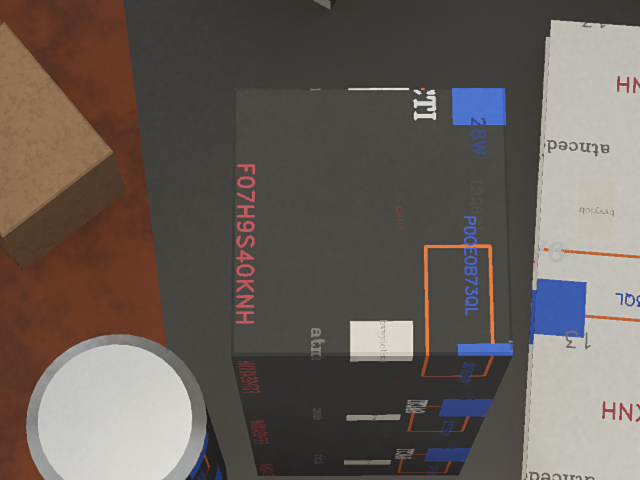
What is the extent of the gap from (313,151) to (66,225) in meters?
0.219

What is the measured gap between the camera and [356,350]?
0.494m

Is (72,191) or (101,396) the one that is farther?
(72,191)

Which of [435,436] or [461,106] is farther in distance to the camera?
[435,436]

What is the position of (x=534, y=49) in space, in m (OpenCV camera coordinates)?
(0.082, -0.073, 0.738)

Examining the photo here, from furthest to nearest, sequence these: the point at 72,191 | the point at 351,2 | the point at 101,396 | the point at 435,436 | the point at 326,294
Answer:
the point at 351,2 → the point at 72,191 → the point at 435,436 → the point at 101,396 → the point at 326,294

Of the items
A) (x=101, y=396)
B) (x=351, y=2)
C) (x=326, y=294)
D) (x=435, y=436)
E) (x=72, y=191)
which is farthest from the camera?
(x=351, y=2)

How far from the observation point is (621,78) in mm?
715

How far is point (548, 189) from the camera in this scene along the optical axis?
0.704 metres

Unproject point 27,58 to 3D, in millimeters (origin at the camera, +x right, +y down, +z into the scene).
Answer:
(-104, -64, 686)

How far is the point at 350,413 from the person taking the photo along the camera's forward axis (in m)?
0.573

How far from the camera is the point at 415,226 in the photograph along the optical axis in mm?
502

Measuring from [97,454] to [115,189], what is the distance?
0.171m

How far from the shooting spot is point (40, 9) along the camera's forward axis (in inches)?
29.27

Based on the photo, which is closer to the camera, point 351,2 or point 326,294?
point 326,294

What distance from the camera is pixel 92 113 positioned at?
0.732m

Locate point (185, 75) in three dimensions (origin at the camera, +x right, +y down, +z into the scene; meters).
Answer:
(-0.051, -0.062, 0.735)

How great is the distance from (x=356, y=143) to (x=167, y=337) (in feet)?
0.719

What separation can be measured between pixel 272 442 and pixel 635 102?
0.197 metres

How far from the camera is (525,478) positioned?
693 mm

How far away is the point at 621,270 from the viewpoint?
0.696 m

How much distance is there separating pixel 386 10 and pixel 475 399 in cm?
23.3

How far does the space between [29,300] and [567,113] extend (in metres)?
0.210
